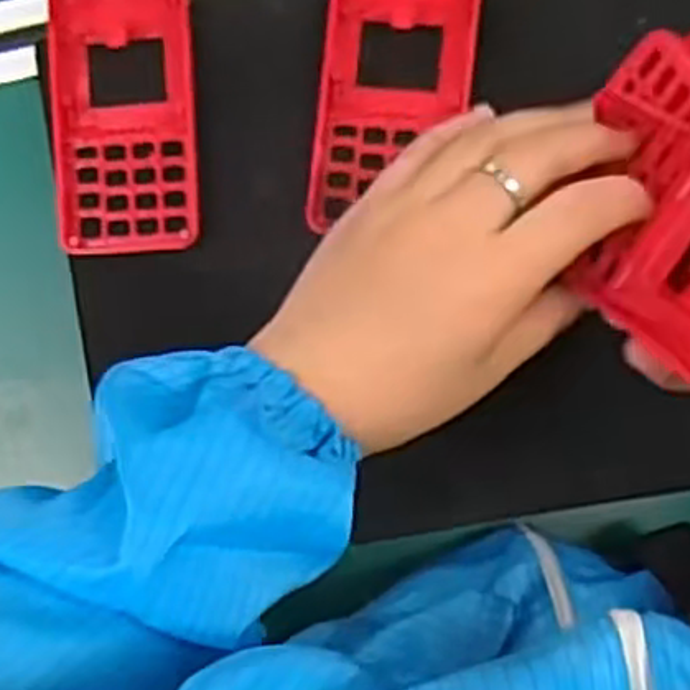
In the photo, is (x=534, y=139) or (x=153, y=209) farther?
(x=153, y=209)

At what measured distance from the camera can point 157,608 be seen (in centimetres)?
30.6

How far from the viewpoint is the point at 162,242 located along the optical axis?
480 mm

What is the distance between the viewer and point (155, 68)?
0.485 m

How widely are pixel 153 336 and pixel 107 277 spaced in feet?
0.117

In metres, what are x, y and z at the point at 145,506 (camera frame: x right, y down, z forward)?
(-0.057, 0.046, 0.302)

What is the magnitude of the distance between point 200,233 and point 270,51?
0.084m

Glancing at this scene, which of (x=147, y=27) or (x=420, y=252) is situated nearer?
(x=420, y=252)

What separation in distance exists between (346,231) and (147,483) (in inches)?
4.79

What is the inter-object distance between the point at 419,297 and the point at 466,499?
14.2 centimetres

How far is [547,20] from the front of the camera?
48.4cm

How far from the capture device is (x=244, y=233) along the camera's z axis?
47.4 centimetres

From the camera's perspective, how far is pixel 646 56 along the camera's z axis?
400 mm

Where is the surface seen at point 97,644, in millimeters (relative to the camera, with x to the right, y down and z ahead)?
(-73, 88, 309)

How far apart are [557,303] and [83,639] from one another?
7.67 inches

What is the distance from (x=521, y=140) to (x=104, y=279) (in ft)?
0.684

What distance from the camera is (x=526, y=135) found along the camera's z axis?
367 millimetres

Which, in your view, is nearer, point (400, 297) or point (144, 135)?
point (400, 297)

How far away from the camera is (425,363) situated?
35.2cm

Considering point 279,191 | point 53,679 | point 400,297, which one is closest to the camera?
point 53,679

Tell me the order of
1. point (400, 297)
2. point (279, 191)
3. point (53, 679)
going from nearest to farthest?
point (53, 679)
point (400, 297)
point (279, 191)

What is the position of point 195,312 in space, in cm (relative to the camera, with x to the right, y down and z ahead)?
(-6.6, -1.4, 47.0)

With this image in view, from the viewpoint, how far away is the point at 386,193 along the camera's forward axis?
1.221 ft
